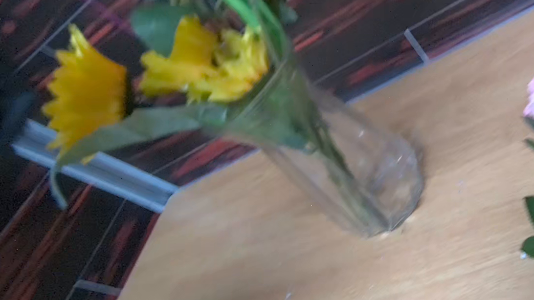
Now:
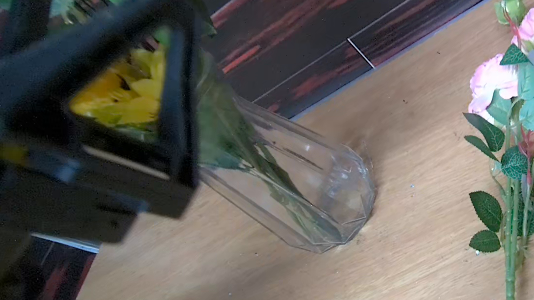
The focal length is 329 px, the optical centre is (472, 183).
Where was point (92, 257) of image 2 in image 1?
[157, 215]
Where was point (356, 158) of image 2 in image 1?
[406, 148]
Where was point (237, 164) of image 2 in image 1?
[303, 145]
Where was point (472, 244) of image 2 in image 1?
[522, 248]
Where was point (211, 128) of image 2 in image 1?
[285, 111]
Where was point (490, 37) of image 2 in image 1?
out of view
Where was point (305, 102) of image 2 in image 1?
[358, 89]
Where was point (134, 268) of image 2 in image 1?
[194, 229]
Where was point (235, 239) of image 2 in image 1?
[286, 214]
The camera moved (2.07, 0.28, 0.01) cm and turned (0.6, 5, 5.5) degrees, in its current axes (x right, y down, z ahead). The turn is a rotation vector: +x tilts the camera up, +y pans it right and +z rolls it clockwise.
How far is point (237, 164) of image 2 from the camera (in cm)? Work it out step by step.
Same point in image 1: (303, 145)
Lens distortion: small
Corrected for the turn = (303, 145) rotated by (-0.6, -5, -5.5) degrees = (262, 165)
Shift in x = 262 - 237 = 25 px
Pixels from centre = 262 - 472 = -210 px
Depth = (focal length * move right - pixels from centre * move ahead) / shift = (329 * 2.07 - (-210) * 0.01) / 25 = (681.03 - (-2.1)) / 25 = 683.13 / 25 = 27.3 cm
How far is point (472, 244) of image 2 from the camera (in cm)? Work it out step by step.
Same point in image 1: (522, 248)
Lens distortion: small
Corrected for the turn = (522, 248) rotated by (-0.6, -5, -5.5) degrees = (499, 247)
Shift in x = 499 - 472 = 27 px
Pixels from centre = 499 - 472 = 27 px
Depth = (focal length * move right - pixels from centre * move ahead) / shift = (329 * 2.07 - 27 * 0.01) / 27 = (681.03 - 0.27) / 27 = 680.76 / 27 = 25.2 cm
